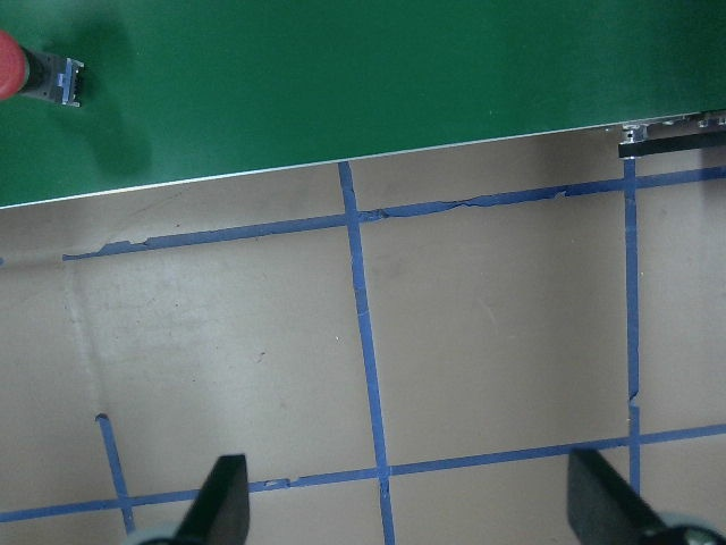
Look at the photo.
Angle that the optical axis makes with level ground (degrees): 79
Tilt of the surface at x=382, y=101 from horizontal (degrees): 1
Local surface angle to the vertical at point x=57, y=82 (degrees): 39
